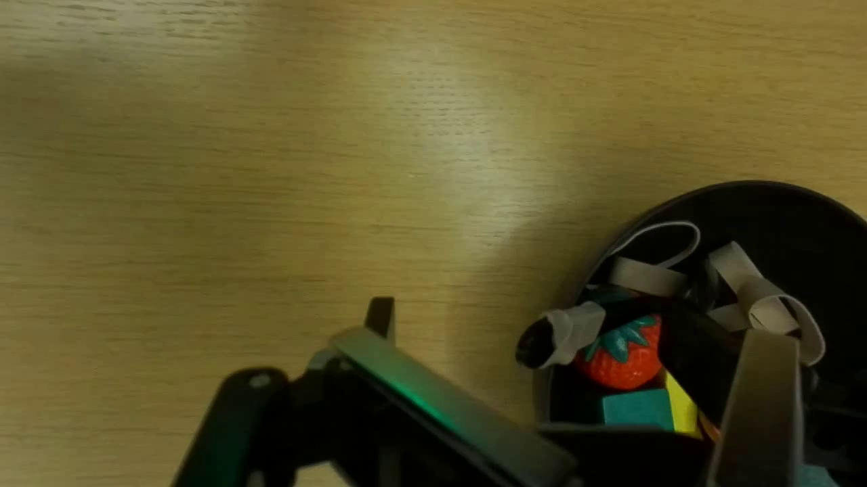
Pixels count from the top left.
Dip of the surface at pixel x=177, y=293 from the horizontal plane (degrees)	0
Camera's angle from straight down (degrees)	9
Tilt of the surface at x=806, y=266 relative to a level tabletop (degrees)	69
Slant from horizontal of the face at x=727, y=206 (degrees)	74
